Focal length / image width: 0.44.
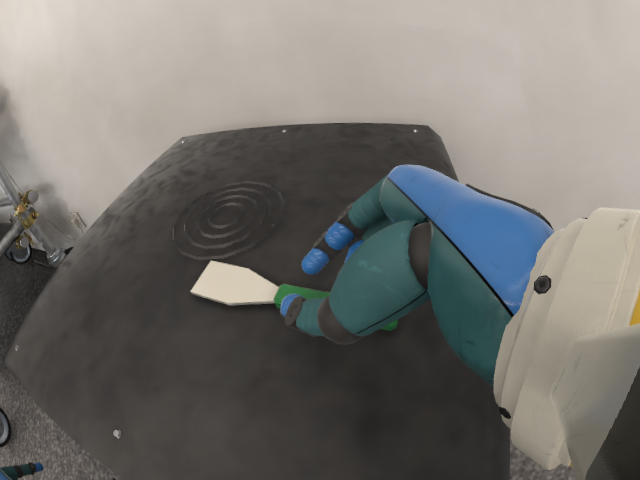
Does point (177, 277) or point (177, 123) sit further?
point (177, 123)

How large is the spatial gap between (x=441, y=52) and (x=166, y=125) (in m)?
0.61

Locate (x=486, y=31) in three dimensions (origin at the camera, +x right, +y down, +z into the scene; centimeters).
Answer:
(28.1, -35.2, 32.6)

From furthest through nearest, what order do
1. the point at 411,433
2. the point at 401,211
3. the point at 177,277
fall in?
1. the point at 177,277
2. the point at 411,433
3. the point at 401,211

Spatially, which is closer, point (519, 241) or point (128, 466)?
point (519, 241)

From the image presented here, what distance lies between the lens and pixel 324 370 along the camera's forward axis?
0.17 m

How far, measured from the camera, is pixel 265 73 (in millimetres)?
464

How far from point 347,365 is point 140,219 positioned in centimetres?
31.4

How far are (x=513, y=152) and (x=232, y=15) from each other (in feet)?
2.00

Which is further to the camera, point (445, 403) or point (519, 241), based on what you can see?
point (445, 403)

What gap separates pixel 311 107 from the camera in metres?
0.50

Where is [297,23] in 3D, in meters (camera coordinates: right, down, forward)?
(-0.039, -0.374, 0.388)

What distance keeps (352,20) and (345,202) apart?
33.8cm

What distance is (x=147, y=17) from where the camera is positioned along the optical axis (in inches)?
14.98

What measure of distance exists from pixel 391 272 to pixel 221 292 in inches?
6.59

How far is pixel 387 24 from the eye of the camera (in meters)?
0.36

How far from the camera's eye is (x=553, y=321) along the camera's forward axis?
35mm

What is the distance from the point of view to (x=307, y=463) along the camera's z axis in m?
0.12

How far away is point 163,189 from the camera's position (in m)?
0.37

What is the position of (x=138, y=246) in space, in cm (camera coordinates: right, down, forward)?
(-20.9, 0.7, 28.0)

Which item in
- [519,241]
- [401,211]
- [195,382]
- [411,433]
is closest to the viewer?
[519,241]

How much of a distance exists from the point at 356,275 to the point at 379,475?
0.12m

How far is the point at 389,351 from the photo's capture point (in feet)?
0.57
